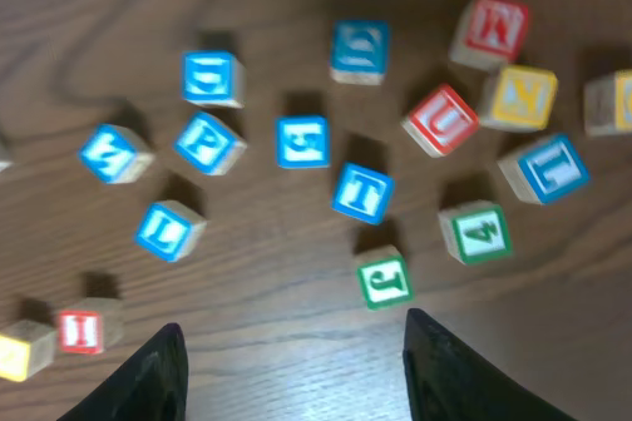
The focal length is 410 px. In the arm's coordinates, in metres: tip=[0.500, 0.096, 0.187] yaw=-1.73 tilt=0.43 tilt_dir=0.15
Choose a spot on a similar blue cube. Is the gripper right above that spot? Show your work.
Similar blue cube: at (360, 201)
Where the gripper would land: (322, 248)
Offset right in the image ~ 0.025 m
Offset up in the image ~ 0.033 m
Image right, in the arm's axes = (cos(yaw), sin(yaw)) = (cos(-1.73), sin(-1.73)) = (-0.159, -0.987)
Image up, in the arm's axes = (-sin(yaw), cos(yaw)) = (0.987, -0.159)
Move = offset right * image right + offset up * image up = 0.025 * (-0.159, -0.987) + 0.033 * (0.987, -0.159) = (0.029, -0.030) m
Goal = tip + move = (0.500, 0.096) + (0.029, -0.030) = (0.529, 0.066) m
Length of the move = sqrt(0.029**2 + (-0.030)**2) = 0.042 m
Lined up (within 0.02 m)? 0.042 >= 0.02, so no
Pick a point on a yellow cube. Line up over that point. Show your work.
Yellow cube: at (514, 109)
Where the gripper would land: (322, 248)
Offset right in the image ~ 0.112 m
Offset up in the image ~ 0.087 m
Image right, in the arm's axes = (cos(yaw), sin(yaw)) = (cos(-1.73), sin(-1.73)) = (-0.159, -0.987)
Image up, in the arm's axes = (-sin(yaw), cos(yaw)) = (0.987, -0.159)
Move = offset right * image right + offset up * image up = 0.112 * (-0.159, -0.987) + 0.087 * (0.987, -0.159) = (0.068, -0.124) m
Goal = tip + move = (0.500, 0.096) + (0.068, -0.124) = (0.568, -0.028) m
Length of the move = sqrt(0.068**2 + (-0.124)**2) = 0.141 m
Lined up before moving (within 0.02 m)? 0.141 >= 0.02, so no
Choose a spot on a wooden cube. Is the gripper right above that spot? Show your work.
Wooden cube: at (20, 350)
Where the gripper would land: (322, 248)
Offset right in the image ~ -0.213 m
Offset up in the image ~ -0.074 m
Image right, in the arm's axes = (cos(yaw), sin(yaw)) = (cos(-1.73), sin(-1.73)) = (-0.159, -0.987)
Image up, in the arm's axes = (-sin(yaw), cos(yaw)) = (0.987, -0.159)
Move = offset right * image right + offset up * image up = -0.213 * (-0.159, -0.987) + (-0.074) * (0.987, -0.159) = (-0.039, 0.222) m
Goal = tip + move = (0.500, 0.096) + (-0.039, 0.222) = (0.461, 0.318) m
Length of the move = sqrt((-0.039)**2 + 0.222**2) = 0.225 m
Lined up (within 0.02 m)? 0.225 >= 0.02, so no
